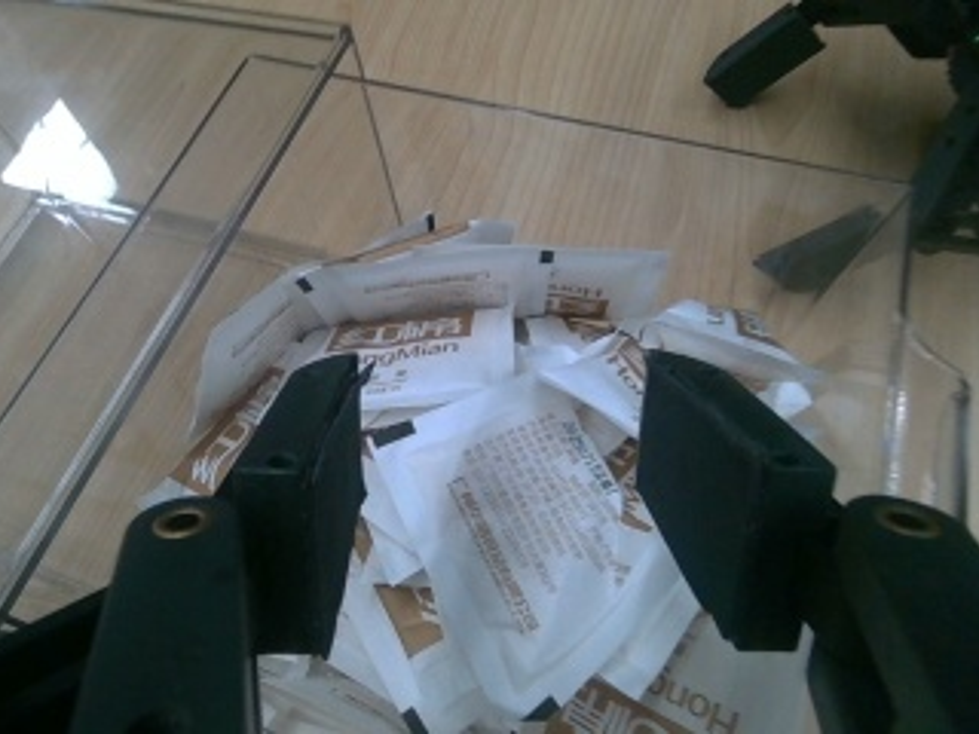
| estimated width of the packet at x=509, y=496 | 46 mm |
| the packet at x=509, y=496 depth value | 145 mm |
